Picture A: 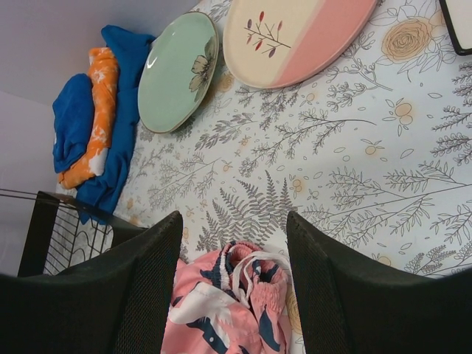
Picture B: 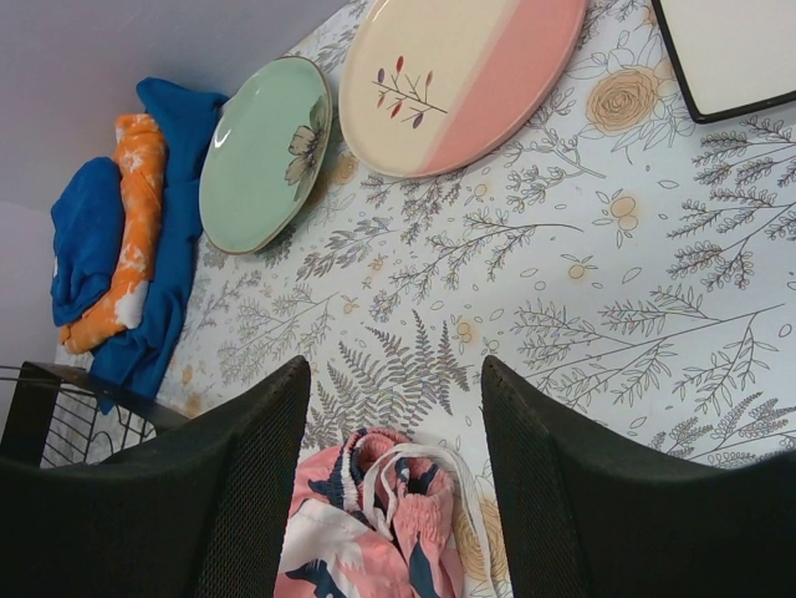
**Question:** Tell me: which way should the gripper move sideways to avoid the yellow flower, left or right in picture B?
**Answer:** left

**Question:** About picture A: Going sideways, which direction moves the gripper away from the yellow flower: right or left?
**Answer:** left

